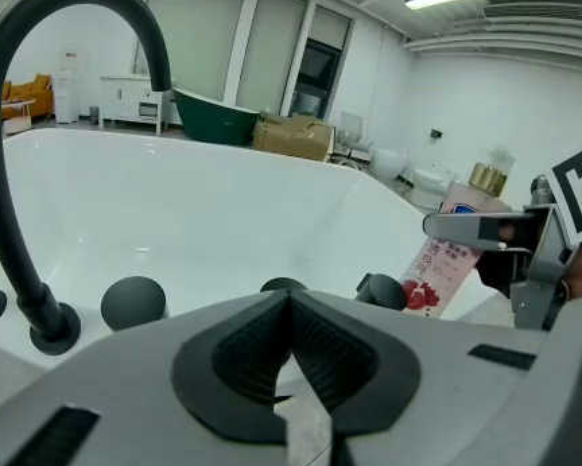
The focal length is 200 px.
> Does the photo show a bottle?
Yes.
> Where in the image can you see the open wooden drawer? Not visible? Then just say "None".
None
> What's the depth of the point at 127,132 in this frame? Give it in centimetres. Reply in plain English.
About 213 centimeters.
